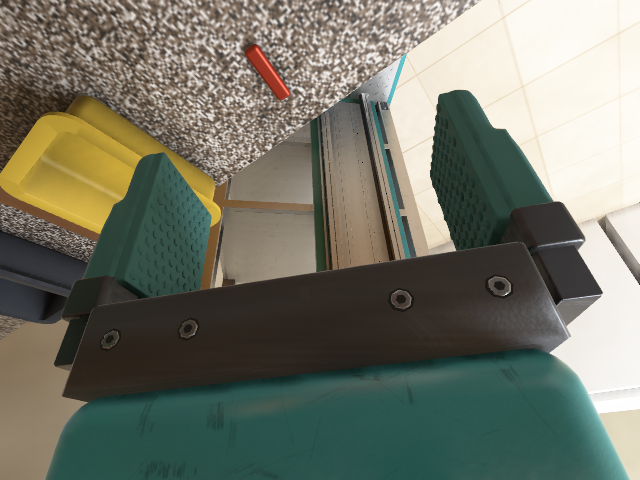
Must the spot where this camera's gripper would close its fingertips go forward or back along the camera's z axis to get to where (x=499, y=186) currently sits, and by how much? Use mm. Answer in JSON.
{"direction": "back", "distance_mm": 47}

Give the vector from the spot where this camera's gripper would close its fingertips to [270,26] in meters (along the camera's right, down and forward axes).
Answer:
(-0.029, -0.117, 0.099)

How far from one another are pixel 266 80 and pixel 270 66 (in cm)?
1.1

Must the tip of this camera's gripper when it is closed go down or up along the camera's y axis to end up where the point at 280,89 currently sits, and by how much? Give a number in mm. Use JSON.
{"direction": "up", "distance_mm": 88}

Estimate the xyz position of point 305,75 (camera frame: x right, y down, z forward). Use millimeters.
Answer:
(-11, -127, 256)

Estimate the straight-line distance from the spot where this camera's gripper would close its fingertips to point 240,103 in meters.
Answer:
0.18

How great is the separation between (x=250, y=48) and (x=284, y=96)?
0.136ft

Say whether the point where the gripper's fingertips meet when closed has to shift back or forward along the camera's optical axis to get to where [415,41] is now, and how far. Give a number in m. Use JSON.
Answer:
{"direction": "forward", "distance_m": 0.111}

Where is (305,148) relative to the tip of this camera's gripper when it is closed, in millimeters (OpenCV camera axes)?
(-38, -241, 854)

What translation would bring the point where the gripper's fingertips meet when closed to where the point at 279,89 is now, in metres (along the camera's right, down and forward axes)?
(-0.026, -0.088, 0.130)

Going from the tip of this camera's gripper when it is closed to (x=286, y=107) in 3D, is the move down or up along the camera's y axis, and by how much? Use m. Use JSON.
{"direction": "up", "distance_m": 0.081}

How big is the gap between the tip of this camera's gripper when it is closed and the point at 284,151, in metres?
0.90

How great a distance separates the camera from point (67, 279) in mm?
424

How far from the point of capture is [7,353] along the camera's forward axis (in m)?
1.09

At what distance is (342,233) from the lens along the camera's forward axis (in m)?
0.79

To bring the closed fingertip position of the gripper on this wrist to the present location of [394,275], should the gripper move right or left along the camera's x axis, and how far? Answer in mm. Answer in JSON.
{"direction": "right", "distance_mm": 20}

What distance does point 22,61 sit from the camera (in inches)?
9.41

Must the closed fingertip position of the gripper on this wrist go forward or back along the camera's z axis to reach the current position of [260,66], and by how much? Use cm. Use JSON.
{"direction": "forward", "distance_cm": 11.5}

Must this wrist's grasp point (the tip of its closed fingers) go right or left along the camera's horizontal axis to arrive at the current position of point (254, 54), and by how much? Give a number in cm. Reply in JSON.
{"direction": "left", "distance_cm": 4.1}
